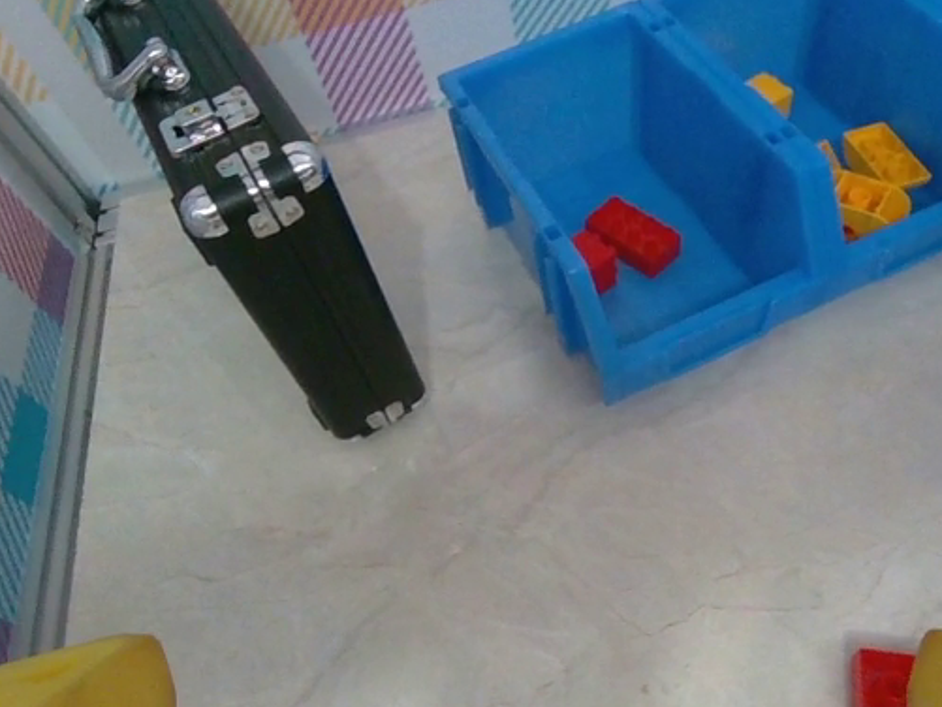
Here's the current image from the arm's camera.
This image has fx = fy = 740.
Would the black case at (262, 211) be cut away before the middle if you cropped the photo bit by bit from its right side?
(A) no
(B) yes

(A) no

Which side of the black case at (262, 211) do I nudge, left or right, so it ends up farther from the middle of the image?
(A) right
(B) left

(A) right

